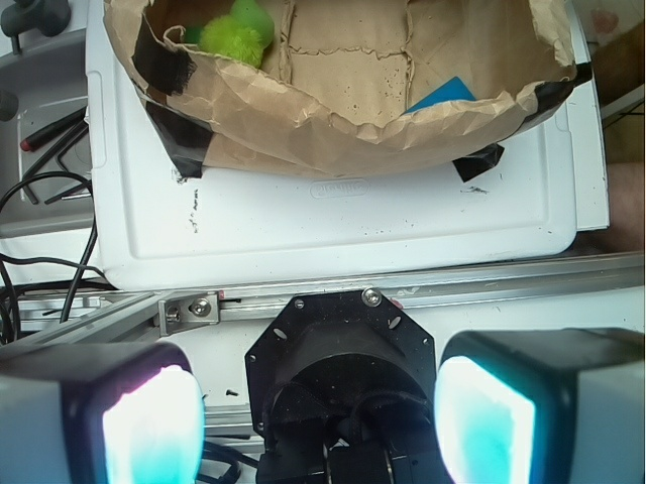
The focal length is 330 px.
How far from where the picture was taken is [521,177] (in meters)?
0.284

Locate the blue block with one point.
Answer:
(441, 97)

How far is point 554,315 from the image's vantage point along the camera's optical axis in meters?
0.282

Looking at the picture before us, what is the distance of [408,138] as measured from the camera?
16.3 centimetres

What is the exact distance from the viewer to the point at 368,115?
0.923 ft

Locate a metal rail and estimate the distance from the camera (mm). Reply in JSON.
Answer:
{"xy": [405, 292], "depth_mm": 283}

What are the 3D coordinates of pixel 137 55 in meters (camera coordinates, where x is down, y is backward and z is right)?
(-0.098, -0.164, -0.087)

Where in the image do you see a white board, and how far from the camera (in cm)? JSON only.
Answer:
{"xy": [332, 227], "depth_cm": 28.6}

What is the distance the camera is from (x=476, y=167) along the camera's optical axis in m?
0.274

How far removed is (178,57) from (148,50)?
18 millimetres

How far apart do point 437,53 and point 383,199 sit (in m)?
0.136

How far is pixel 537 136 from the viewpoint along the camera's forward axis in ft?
0.932

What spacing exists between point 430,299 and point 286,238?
0.438ft

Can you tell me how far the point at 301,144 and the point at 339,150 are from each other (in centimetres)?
2.1

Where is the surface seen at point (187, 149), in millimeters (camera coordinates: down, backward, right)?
(-72, -247, -89)

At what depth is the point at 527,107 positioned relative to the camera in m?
0.162

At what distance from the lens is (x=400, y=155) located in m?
0.173
